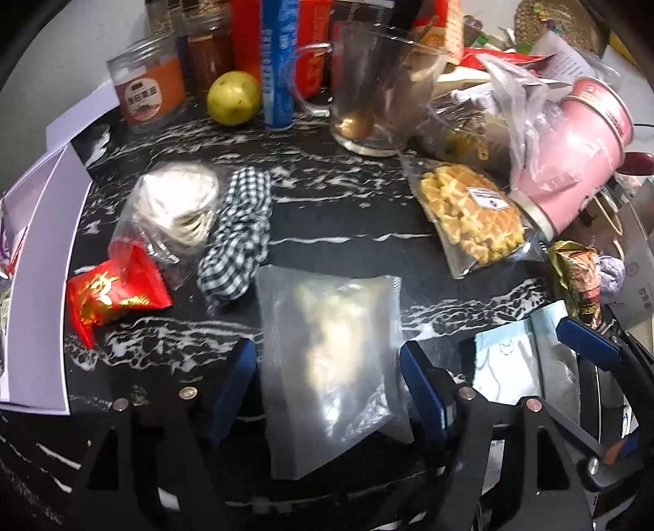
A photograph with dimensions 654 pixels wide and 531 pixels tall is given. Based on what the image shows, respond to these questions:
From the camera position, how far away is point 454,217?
14.9 cm

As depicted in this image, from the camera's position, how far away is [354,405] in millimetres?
114

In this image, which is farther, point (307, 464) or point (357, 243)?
point (357, 243)

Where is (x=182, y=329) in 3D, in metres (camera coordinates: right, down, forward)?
(-0.081, 0.029, 0.122)

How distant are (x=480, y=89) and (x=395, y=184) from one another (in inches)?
4.73

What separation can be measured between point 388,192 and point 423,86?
0.295ft

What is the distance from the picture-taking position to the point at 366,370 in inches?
4.77

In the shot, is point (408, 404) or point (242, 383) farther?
point (408, 404)

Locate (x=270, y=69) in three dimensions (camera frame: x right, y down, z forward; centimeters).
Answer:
(-4.4, -16.3, 14.4)

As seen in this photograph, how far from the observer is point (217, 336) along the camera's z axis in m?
0.123

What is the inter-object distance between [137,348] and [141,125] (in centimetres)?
24.4

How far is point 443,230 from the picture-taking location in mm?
148

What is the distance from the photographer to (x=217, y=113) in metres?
0.174

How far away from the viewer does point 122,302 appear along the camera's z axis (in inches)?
4.02

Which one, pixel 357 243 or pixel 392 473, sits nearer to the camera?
pixel 392 473

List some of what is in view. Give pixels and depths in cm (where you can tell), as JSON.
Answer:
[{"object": "yellow fruit", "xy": [232, 97], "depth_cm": 16.4}, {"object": "red foil packet", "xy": [114, 294], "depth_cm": 10.0}, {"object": "frosted clear packet", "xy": [331, 347]}, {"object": "checked cloth scrunchie", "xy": [241, 228], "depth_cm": 12.3}]

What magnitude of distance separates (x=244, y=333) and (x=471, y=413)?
0.111 metres

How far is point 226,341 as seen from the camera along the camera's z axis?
0.123 metres
